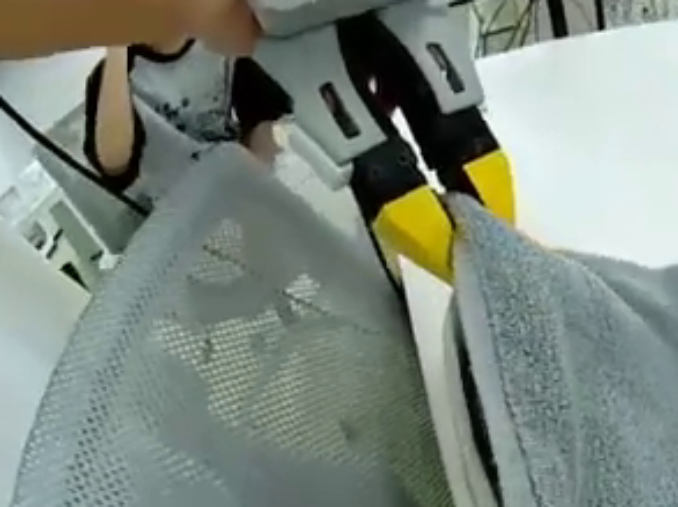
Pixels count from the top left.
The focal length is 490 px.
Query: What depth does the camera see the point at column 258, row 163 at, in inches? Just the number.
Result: 13.3
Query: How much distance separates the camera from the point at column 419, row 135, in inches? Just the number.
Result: 8.5
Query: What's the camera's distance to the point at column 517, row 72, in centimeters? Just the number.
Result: 63.8
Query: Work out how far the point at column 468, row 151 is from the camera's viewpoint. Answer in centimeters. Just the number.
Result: 19.8
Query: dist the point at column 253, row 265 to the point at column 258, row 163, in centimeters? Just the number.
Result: 8.1
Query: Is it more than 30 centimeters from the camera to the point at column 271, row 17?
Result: Nope
